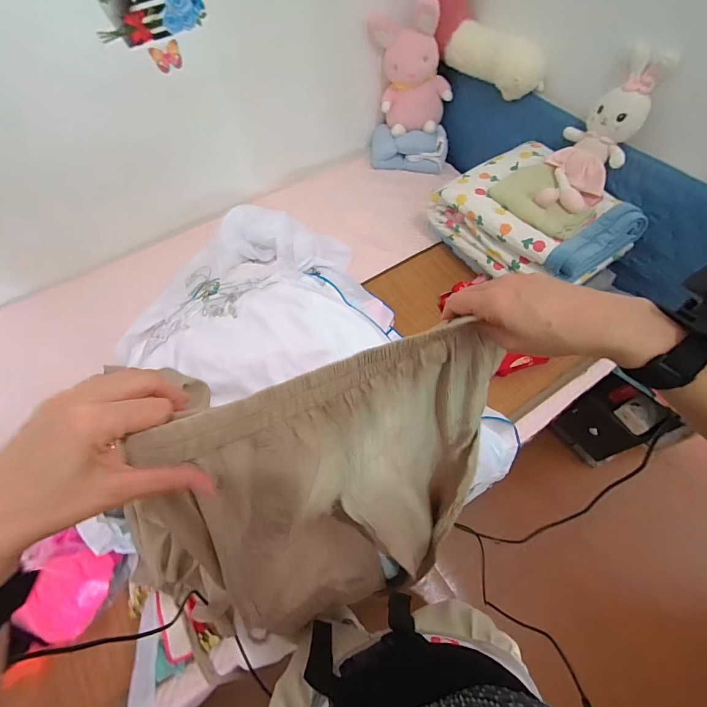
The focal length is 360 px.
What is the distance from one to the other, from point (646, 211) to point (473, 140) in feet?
2.027

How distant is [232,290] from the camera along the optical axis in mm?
1040

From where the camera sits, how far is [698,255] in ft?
3.024

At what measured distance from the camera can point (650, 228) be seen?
99.1cm

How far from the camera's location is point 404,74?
1.215 metres

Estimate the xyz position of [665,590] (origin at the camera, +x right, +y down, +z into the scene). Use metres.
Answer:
(1.220, 0.928, 1.414)

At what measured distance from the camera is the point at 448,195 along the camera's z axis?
41.43 inches

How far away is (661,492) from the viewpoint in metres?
1.370

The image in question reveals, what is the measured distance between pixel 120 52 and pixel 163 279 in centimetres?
56.6

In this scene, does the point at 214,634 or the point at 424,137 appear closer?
the point at 214,634

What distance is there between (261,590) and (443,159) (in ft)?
4.732

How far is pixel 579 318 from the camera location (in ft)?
0.904

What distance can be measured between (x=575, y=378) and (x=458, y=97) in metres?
1.038

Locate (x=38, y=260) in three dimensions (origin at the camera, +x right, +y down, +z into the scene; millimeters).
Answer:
(-1011, -300, 1160)

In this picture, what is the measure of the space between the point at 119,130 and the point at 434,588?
1.738 metres

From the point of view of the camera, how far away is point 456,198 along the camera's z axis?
40.56 inches

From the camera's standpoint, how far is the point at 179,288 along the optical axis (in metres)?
1.088

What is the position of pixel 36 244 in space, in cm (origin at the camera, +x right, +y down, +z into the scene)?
(-99.2, -34.0, 113.1)

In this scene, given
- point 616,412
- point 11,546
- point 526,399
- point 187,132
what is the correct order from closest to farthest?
1. point 11,546
2. point 526,399
3. point 187,132
4. point 616,412

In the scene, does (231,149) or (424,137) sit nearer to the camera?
(231,149)

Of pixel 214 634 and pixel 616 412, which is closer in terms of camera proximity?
pixel 214 634

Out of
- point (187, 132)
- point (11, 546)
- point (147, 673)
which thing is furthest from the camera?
point (187, 132)

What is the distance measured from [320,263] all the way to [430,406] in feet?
2.237
